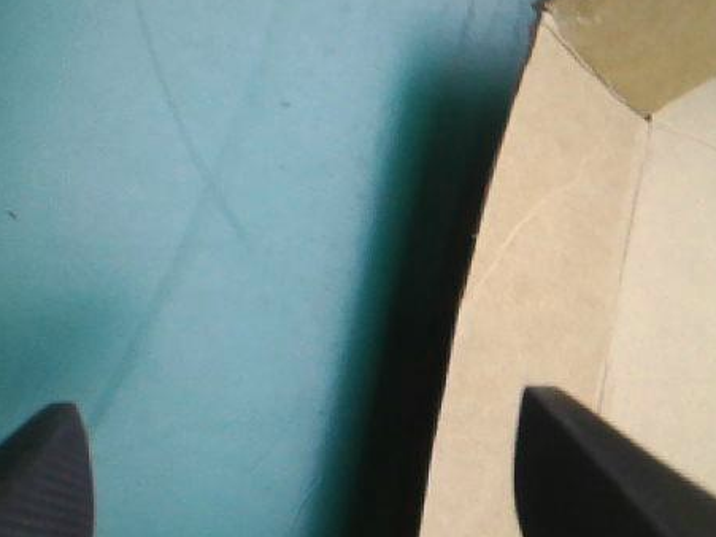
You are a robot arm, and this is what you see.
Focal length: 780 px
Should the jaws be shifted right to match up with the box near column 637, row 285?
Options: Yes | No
Yes

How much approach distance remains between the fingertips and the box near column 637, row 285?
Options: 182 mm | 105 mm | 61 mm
182 mm

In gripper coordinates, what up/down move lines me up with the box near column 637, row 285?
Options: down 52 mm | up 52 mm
down 52 mm

